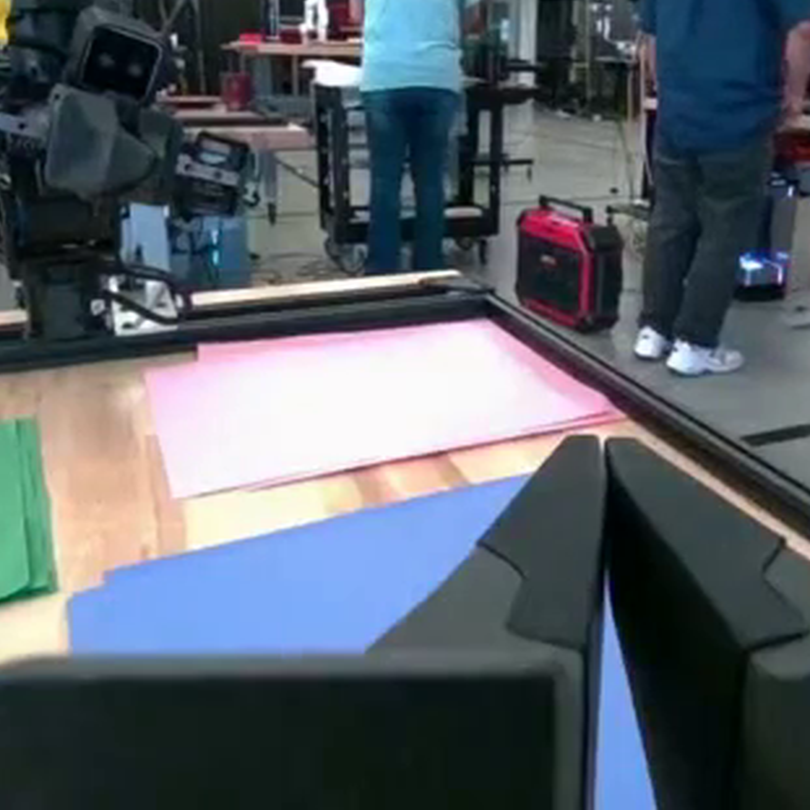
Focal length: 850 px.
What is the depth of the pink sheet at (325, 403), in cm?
64.1
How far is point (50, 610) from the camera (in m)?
0.383
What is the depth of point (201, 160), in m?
0.583
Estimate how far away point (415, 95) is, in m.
3.019
